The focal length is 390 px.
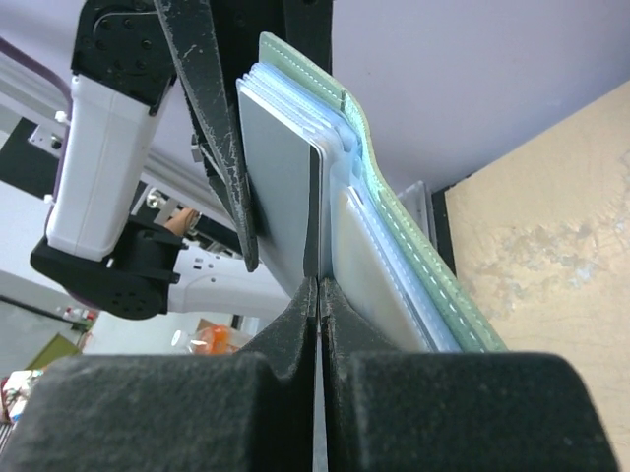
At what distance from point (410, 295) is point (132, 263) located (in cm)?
36.6

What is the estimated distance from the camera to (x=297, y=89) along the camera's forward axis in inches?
4.86

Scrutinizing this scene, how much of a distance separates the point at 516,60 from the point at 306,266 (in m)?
0.52

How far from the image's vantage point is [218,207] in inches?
29.73

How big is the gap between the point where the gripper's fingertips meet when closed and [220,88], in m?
0.09

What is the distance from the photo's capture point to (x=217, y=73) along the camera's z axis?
16.2 cm

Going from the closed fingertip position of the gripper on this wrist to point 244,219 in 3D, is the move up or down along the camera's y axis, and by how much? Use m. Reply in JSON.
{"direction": "up", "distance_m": 0.025}

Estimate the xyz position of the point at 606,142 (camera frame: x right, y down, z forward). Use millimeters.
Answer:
(344, -120, 460)

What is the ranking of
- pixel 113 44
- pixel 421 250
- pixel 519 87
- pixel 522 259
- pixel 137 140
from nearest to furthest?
pixel 421 250 → pixel 113 44 → pixel 137 140 → pixel 522 259 → pixel 519 87

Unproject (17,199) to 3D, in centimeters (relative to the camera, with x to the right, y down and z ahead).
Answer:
(-191.6, -26.5, 240.2)

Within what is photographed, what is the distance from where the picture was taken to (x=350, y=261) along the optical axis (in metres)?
0.12

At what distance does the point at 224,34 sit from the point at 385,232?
121 millimetres

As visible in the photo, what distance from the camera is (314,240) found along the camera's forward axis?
130mm

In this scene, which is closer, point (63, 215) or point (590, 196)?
point (63, 215)

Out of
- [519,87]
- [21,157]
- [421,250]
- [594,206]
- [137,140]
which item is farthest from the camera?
[21,157]

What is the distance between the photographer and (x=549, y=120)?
0.57 m

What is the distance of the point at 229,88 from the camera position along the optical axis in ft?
0.55

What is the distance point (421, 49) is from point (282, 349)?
1.762 feet

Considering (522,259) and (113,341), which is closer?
(522,259)

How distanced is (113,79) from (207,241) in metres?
1.11

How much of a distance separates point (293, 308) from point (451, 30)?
20.20 inches

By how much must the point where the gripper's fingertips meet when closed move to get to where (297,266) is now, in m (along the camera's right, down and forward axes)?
(-0.008, -0.006, 0.004)

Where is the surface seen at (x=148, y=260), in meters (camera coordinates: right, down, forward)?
(-0.180, 0.020, 0.399)

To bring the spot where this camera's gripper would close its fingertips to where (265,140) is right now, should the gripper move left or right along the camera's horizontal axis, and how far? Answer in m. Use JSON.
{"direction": "left", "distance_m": 0.018}

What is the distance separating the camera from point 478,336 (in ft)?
0.27

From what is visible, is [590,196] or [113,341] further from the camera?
[113,341]

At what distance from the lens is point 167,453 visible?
29mm
